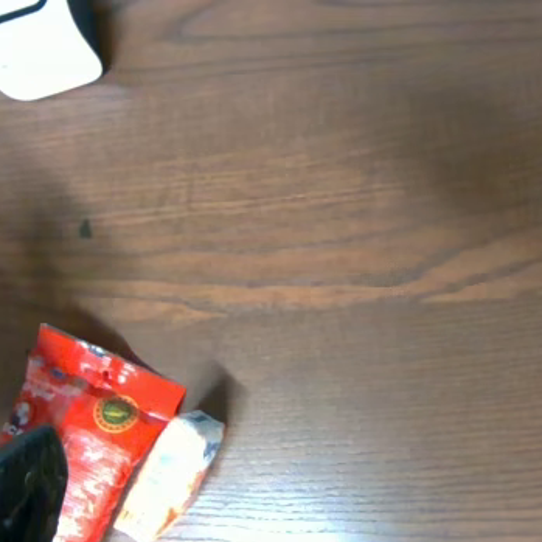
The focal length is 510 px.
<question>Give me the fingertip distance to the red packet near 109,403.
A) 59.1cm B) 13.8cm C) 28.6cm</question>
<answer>C) 28.6cm</answer>
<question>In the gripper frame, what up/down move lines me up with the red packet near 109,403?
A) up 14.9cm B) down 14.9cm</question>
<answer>B) down 14.9cm</answer>
